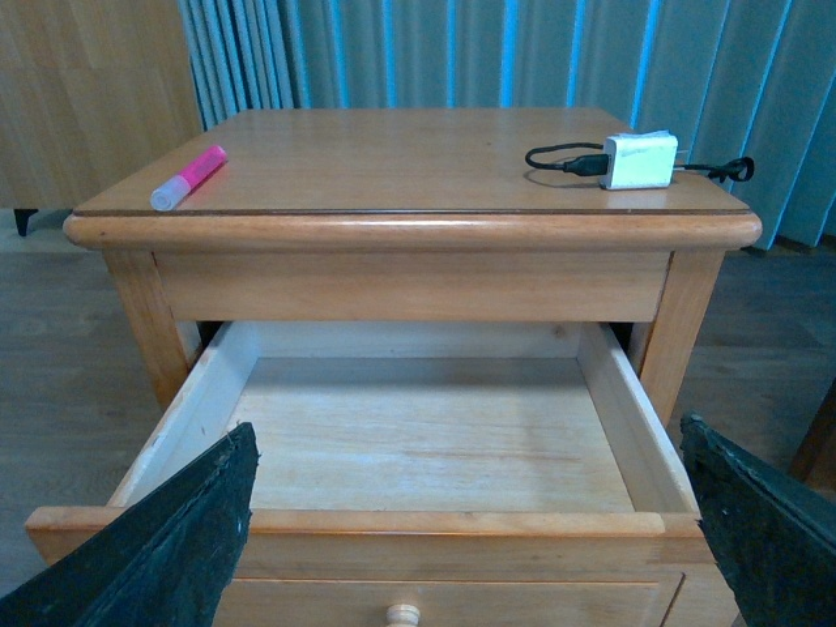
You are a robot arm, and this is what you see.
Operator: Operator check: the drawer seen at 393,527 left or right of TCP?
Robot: left
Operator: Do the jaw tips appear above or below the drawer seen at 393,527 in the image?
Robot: above
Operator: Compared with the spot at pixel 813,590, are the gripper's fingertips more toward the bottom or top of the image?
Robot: top
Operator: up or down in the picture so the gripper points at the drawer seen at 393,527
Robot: down
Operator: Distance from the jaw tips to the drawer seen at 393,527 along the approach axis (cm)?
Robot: 9.5 centimeters
